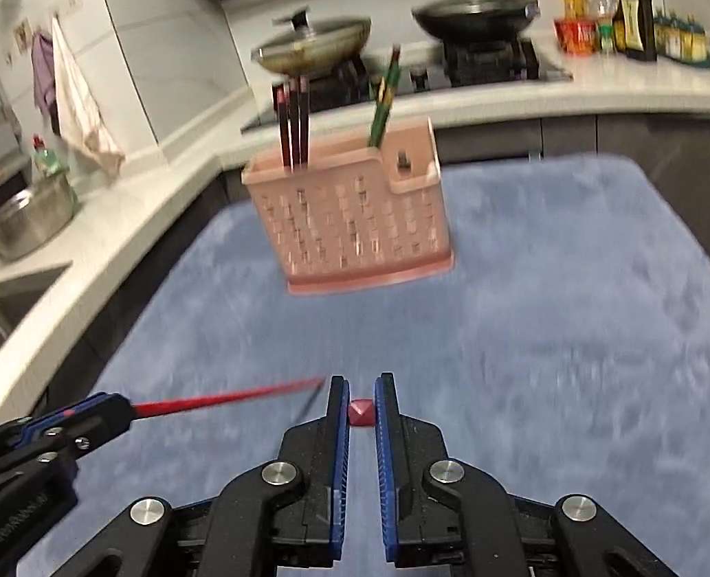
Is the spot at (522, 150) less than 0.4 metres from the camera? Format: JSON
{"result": false}

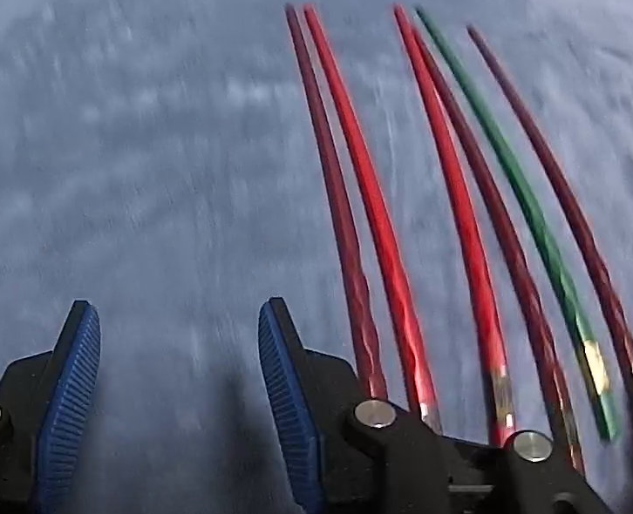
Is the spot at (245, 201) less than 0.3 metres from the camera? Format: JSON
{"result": true}

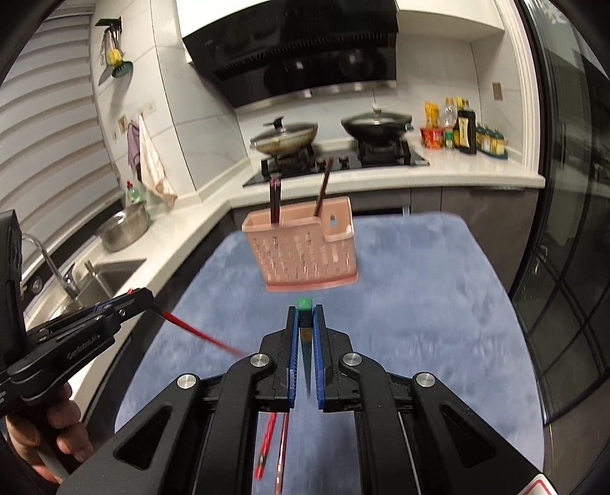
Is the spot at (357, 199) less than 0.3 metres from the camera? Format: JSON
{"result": false}

